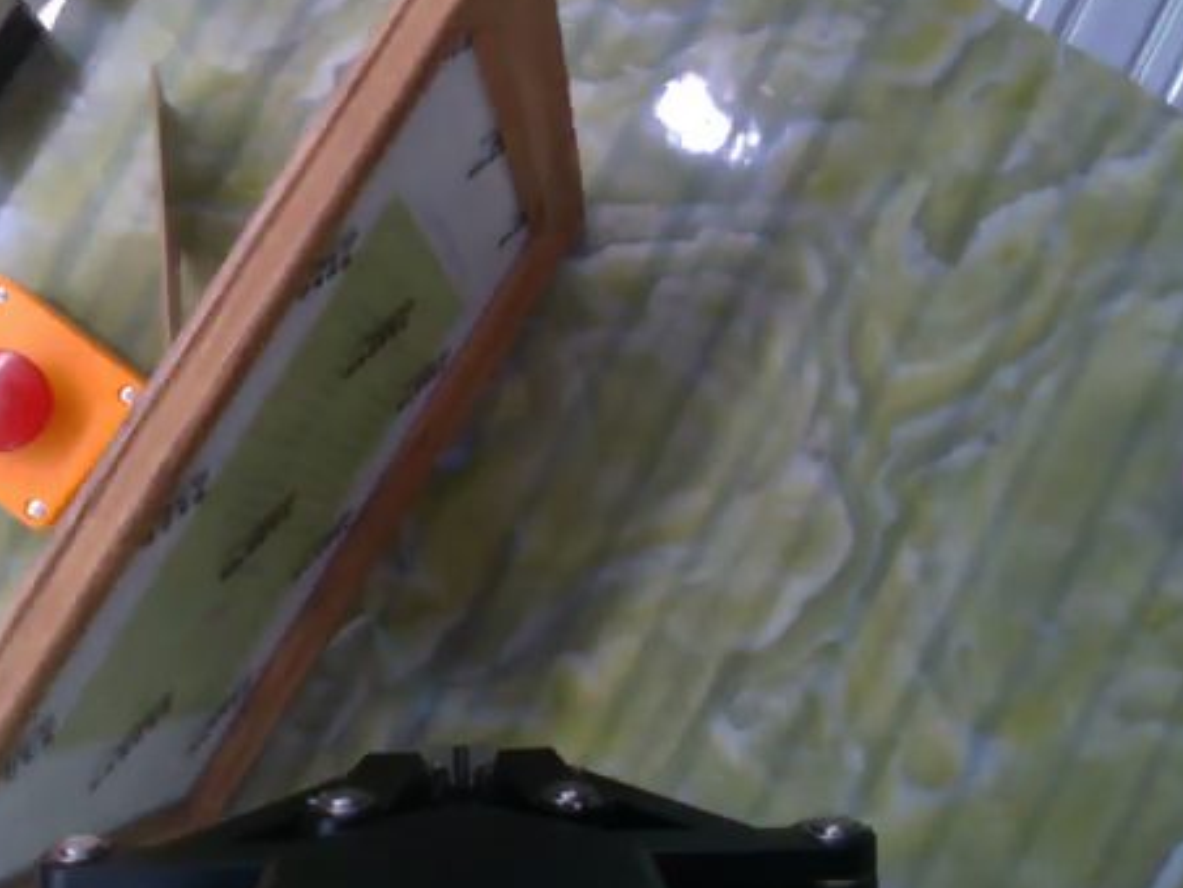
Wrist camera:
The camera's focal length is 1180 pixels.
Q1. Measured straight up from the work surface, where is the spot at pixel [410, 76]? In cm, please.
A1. ~27.6 cm

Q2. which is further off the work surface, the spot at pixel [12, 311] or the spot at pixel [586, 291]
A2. the spot at pixel [12, 311]

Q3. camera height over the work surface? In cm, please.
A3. ~53.8 cm

